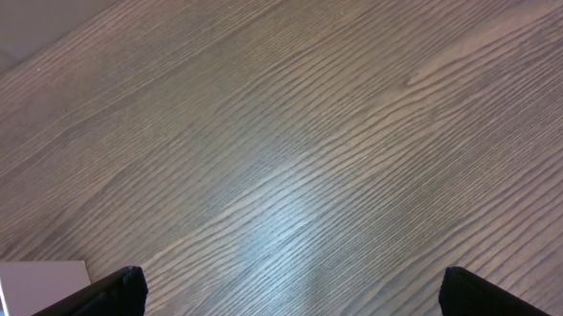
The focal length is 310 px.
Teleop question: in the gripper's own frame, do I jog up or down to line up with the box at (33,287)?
Down
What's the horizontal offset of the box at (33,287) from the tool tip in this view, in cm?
Left 24.0 cm
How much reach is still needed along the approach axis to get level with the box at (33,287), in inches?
5.6 in
